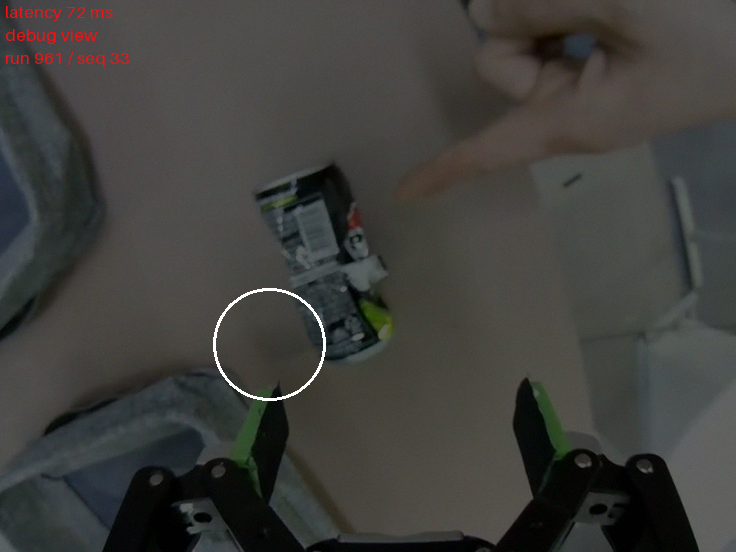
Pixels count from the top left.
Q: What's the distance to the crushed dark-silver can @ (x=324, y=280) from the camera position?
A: 22.6cm
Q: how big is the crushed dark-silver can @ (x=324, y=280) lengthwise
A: 10.8cm
